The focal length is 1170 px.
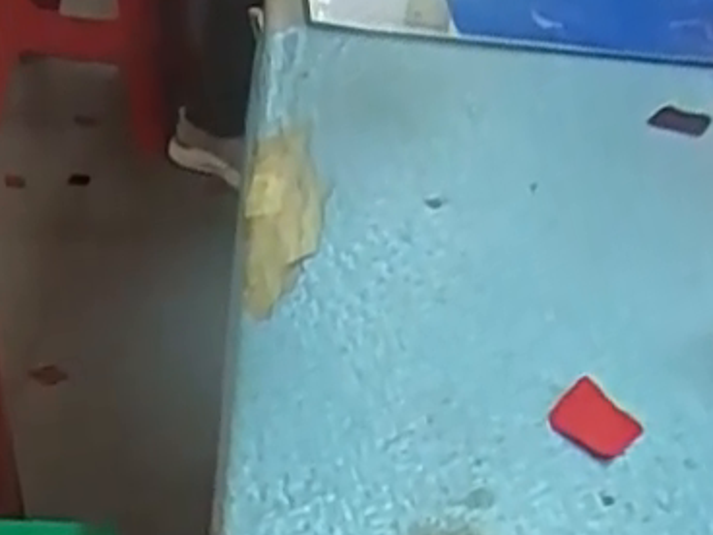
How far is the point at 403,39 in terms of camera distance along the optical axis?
32.37 inches

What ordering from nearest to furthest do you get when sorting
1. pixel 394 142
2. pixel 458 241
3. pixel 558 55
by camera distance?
pixel 458 241, pixel 394 142, pixel 558 55

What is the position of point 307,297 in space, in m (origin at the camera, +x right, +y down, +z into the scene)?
(-0.023, 0.014, 0.531)

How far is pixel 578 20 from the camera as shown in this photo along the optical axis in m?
0.885

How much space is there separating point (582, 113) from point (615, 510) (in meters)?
0.379

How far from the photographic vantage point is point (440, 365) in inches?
19.98

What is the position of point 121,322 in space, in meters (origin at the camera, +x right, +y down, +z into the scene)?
(-0.325, 0.076, 1.599)

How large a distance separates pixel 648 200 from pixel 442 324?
19.0 cm

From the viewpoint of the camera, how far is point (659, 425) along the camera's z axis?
491 mm

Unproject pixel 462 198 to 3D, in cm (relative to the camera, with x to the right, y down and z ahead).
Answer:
(5.7, -3.7, 63.5)

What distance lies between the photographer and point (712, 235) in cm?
64.0

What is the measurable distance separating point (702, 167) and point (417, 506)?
0.370 m

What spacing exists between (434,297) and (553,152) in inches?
7.57

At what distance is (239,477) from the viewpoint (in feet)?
1.401

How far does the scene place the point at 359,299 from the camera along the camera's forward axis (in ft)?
1.769

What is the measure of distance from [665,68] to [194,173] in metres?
1.275

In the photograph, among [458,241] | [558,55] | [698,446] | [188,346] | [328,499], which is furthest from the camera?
[188,346]

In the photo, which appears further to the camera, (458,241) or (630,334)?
(458,241)

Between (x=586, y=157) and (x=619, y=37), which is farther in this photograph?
(x=619, y=37)

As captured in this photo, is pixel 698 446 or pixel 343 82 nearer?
pixel 698 446

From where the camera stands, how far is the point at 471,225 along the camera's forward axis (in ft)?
2.015

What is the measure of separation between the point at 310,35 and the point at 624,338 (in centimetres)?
35.3

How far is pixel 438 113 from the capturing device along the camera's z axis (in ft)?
2.352
